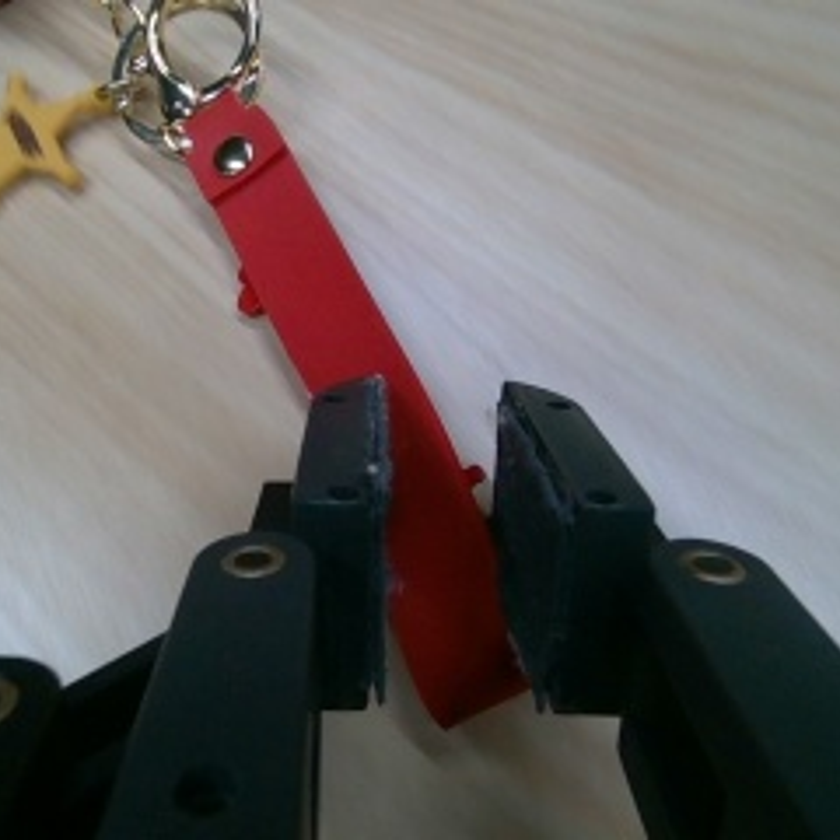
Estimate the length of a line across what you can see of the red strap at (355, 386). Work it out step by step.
Actual span ≈ 9.1 cm
Edge pixels: (221, 98), (502, 701)
Span in pixels = sqrt((502 - 221)^2 + (701 - 98)^2) = 665 px
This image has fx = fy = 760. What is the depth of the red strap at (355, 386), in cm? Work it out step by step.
Depth = focal length * actual span / span in pixels = 760 * 9.1 / 665 = 10.4 cm
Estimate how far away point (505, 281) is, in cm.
12.8
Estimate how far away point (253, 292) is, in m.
0.113
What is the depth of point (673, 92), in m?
0.142
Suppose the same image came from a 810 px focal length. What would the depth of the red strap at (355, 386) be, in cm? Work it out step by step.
Depth = focal length * actual span / span in pixels = 810 * 9.1 / 665 = 11.1 cm
